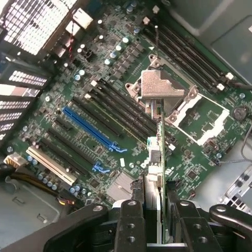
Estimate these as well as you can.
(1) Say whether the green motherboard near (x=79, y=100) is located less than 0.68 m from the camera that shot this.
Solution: yes
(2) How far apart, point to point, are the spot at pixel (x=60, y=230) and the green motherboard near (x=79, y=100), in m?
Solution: about 0.25 m
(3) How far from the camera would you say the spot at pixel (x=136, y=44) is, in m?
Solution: about 0.31 m
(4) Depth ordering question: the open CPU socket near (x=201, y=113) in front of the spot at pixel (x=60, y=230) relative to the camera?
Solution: no
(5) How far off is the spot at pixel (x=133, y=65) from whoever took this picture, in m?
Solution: about 0.31 m
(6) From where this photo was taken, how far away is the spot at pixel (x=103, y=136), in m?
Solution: about 0.32 m
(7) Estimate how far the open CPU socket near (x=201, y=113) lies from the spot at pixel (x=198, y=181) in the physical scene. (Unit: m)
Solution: about 0.11 m
